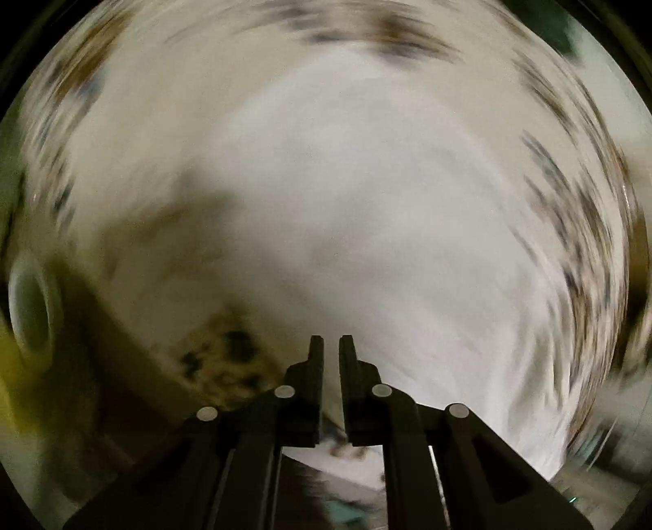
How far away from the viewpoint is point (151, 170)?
0.425ft

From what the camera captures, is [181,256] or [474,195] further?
[474,195]

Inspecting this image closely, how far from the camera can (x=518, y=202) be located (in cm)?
18.2

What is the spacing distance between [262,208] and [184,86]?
4.99 inches

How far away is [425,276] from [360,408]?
115 mm

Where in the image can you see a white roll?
[32, 302]

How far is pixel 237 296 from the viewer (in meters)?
0.149

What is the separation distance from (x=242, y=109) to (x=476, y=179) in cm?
18.5

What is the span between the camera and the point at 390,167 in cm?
15.4

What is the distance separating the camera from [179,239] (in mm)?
142

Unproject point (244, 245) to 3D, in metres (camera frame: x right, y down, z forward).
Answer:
(-0.053, -0.020, 0.147)

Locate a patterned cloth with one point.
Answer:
[89, 82]

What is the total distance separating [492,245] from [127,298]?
0.929 feet

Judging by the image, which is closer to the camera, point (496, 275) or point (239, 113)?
point (239, 113)

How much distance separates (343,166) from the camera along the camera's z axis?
0.147 metres

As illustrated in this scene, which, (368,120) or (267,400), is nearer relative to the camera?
(267,400)

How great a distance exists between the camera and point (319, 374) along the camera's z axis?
0.088m

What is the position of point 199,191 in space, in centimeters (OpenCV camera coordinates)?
(-8.4, -5.6, 14.0)

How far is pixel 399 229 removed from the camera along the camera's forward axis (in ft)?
0.519
